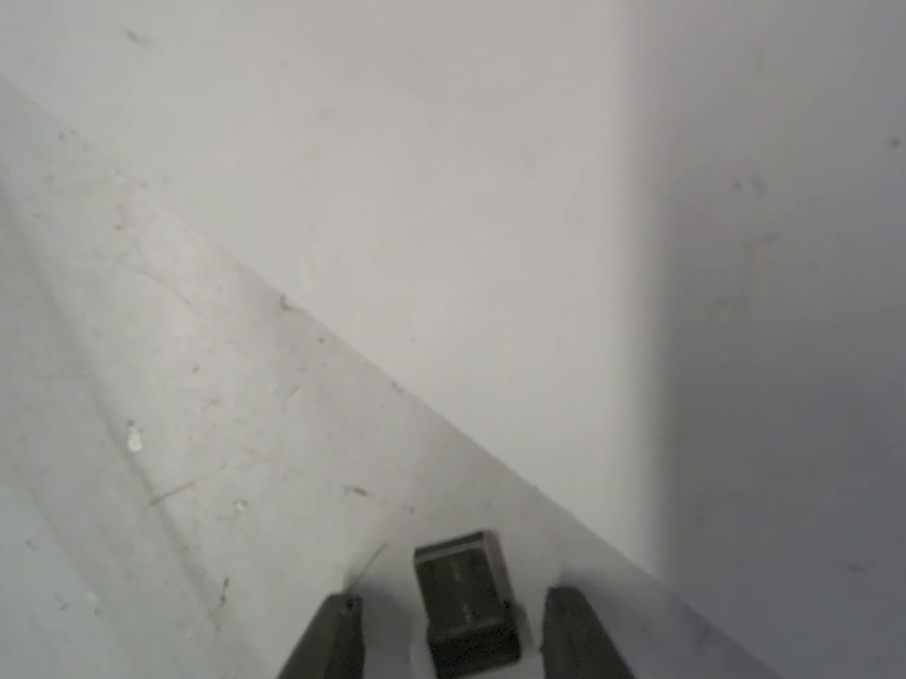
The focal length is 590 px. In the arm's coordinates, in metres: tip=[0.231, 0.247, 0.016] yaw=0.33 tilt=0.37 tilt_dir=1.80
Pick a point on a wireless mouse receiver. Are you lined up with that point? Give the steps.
Wireless mouse receiver: at (470, 606)
Spot straight below the gripper: (451, 623)
Gap right in the picture ≈ 0.003 m
Gap up in the picture ≈ 0.003 m
Picture right, in the arm's axes = (cos(yaw), sin(yaw)) = (cos(0.33), sin(0.33)) = (0.946, 0.324)
Picture up, in the arm's axes = (-sin(yaw), cos(yaw)) = (-0.324, 0.946)
Move = gap right × picture right + gap up × picture up = 0.003 × (0.946, 0.324) + 0.003 × (-0.324, 0.946) = (0.002, 0.004) m
New position = tip + move = (0.231, 0.247) + (0.002, 0.004) = (0.233, 0.251) m
Distance to move = √(0.002² + 0.004²) = 0.004 m
Lined up (within 0.02 m)? 0.004 < 0.02, so yes
